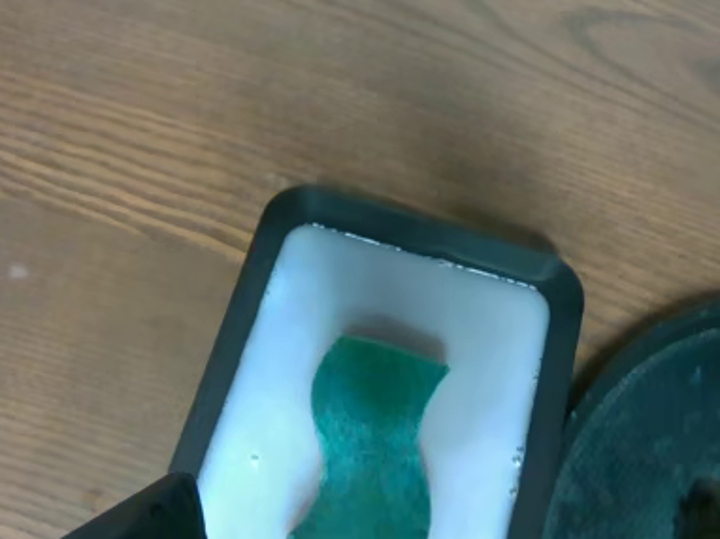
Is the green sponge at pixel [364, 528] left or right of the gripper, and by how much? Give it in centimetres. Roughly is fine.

Left 4 centimetres

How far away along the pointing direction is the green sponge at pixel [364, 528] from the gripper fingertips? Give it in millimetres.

151 millimetres

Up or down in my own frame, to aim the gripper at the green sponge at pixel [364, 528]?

Down

